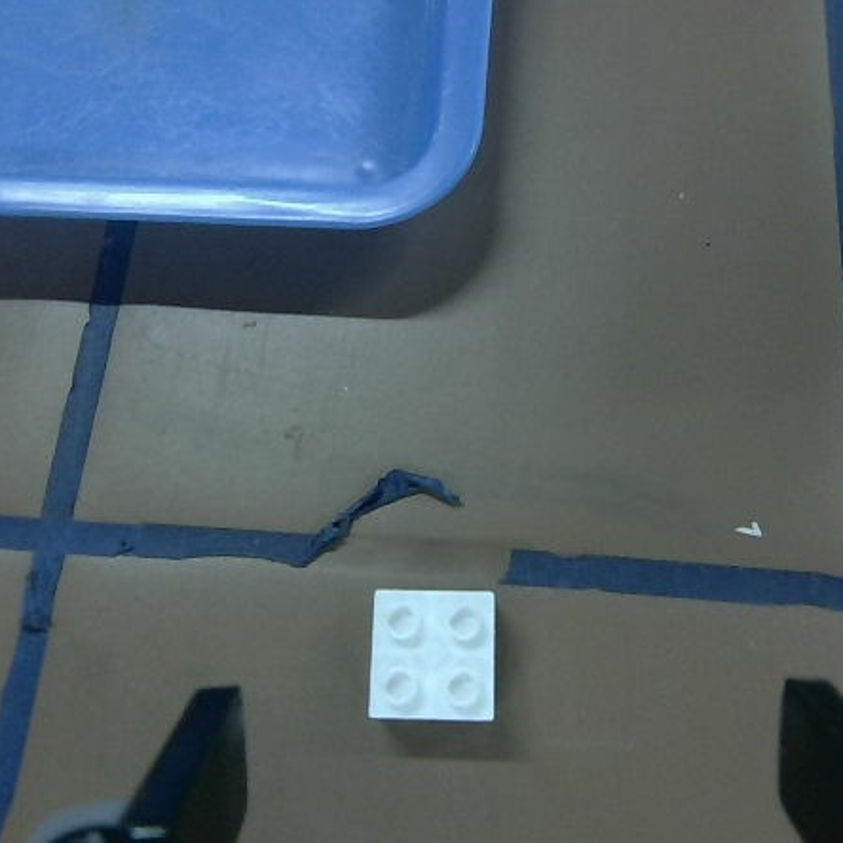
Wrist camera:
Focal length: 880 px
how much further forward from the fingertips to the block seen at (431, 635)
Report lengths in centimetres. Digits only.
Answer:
6.6
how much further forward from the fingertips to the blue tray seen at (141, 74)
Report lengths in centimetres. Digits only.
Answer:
16.9
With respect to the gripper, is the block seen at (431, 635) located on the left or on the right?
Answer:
left
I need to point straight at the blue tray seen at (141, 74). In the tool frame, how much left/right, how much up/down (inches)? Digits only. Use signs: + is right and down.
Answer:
-4.7, -5.9
